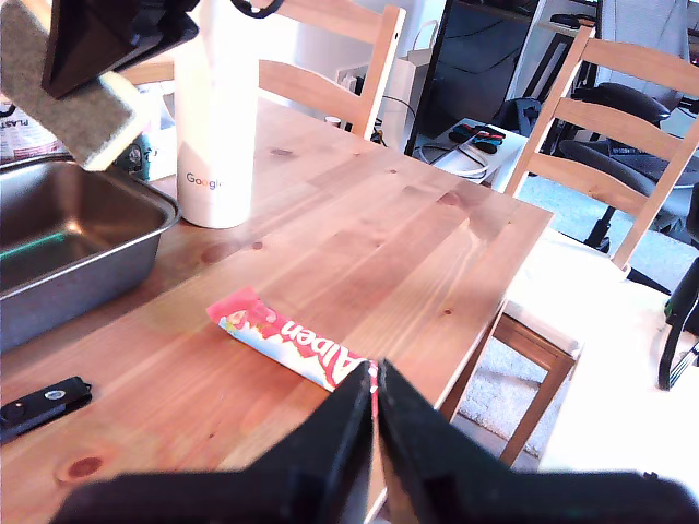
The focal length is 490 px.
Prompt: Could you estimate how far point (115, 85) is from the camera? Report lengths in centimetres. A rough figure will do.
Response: 28

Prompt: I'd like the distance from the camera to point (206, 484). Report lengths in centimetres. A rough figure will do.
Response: 6

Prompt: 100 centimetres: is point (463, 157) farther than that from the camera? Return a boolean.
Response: True

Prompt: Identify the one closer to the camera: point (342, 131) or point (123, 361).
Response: point (123, 361)

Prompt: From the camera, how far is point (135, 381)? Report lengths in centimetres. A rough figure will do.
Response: 33

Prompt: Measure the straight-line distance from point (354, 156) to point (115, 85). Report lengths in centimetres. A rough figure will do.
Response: 47

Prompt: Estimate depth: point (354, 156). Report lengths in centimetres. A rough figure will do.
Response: 73

